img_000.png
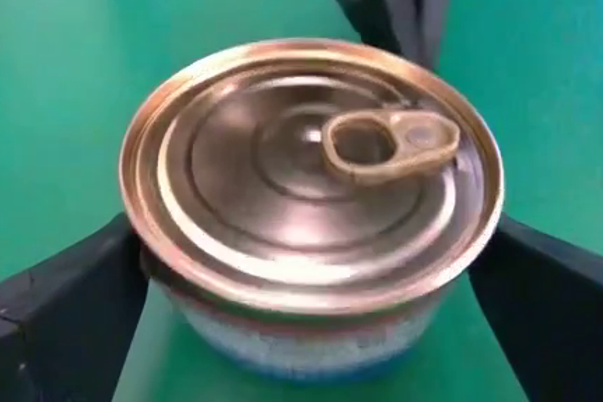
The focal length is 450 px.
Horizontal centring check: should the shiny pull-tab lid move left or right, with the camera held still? left
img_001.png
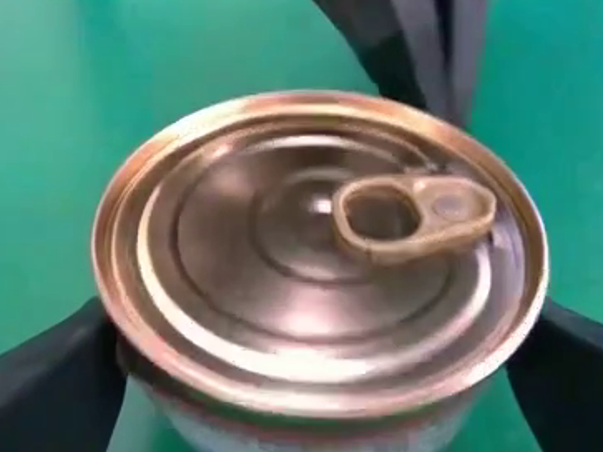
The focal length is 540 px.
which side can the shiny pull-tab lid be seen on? right
